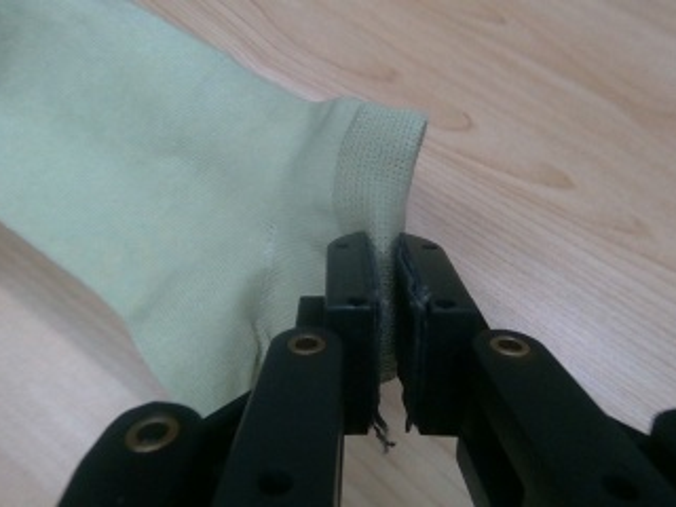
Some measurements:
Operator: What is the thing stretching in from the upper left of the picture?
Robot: It is a pale green piece of knitted fabric that looks like a sock.
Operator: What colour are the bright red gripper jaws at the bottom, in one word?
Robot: Black
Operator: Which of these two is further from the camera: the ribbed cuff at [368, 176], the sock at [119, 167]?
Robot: The sock.
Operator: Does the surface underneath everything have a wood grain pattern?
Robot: Yes, it does.
